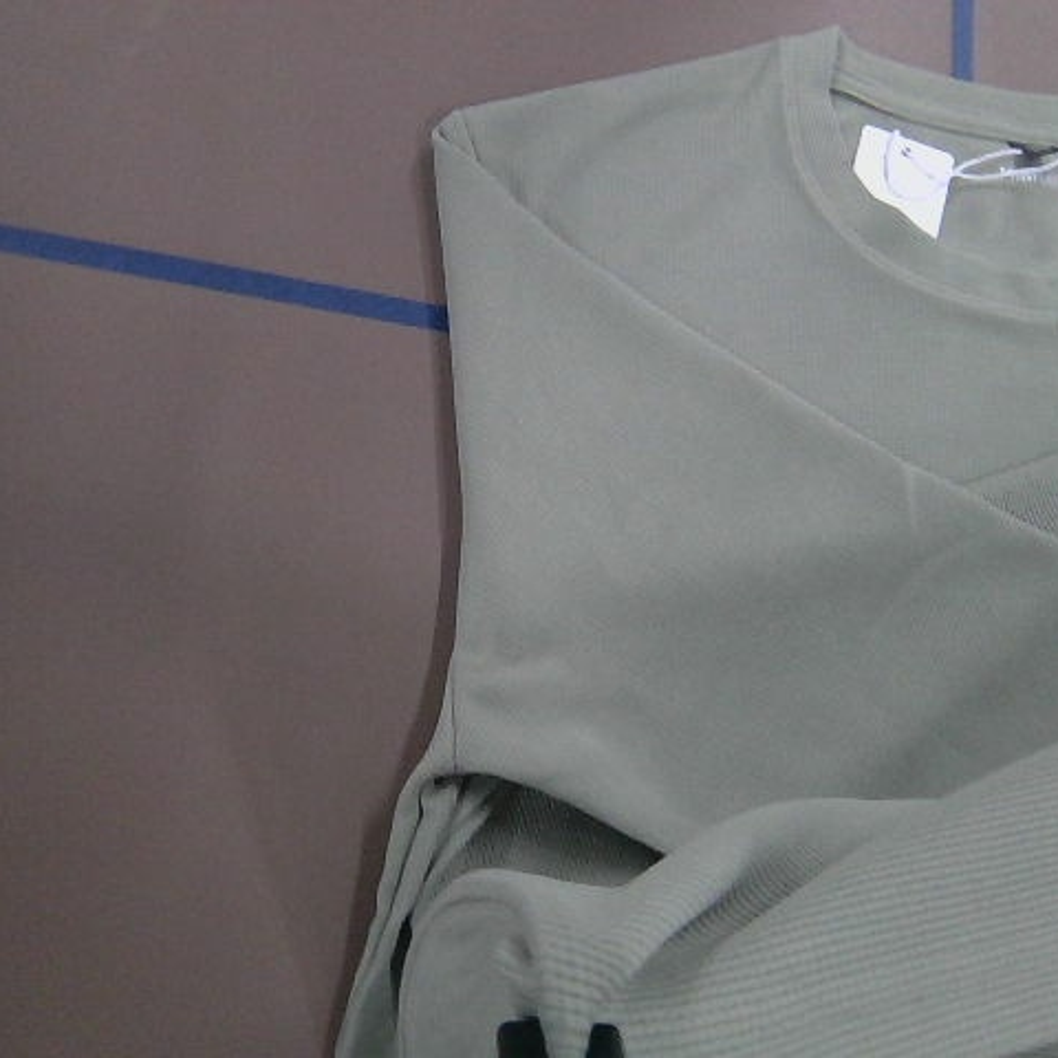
Measured across, the tag at column 898, row 173 comes to 1.6 inches.
The depth of the tag at column 898, row 173 is 16.4 inches.
